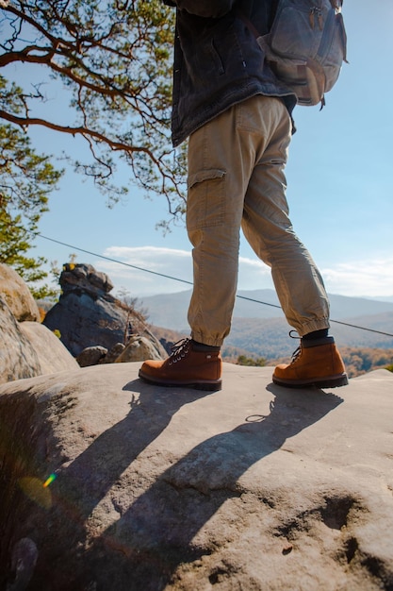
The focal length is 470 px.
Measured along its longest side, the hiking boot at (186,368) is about 1ft.
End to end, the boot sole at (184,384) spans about 1ft.
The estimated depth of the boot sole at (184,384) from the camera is 5ft.
